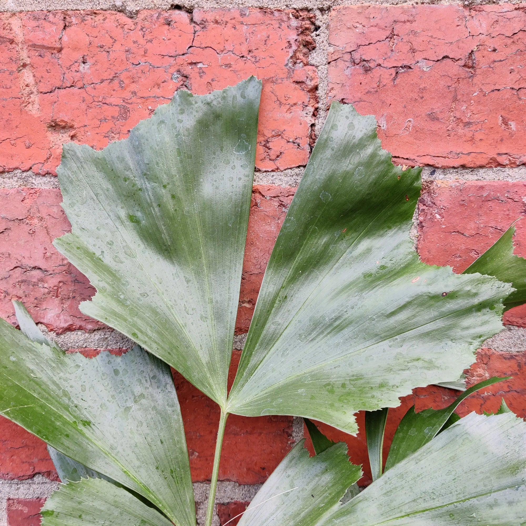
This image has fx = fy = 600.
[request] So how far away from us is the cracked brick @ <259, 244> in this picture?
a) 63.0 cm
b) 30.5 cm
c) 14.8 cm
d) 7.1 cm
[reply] b)
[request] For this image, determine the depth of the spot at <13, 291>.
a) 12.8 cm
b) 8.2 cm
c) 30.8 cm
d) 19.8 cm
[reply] c)
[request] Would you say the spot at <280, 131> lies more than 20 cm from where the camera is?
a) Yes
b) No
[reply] a)
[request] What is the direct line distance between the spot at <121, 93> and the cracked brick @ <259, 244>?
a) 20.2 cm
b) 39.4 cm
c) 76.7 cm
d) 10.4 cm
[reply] d)
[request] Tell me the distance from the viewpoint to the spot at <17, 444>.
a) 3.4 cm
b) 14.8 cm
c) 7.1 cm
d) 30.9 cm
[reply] d)
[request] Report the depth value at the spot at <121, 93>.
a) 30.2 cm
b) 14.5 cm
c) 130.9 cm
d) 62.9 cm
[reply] a)
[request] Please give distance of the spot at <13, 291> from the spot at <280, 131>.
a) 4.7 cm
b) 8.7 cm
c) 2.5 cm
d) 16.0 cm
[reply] d)
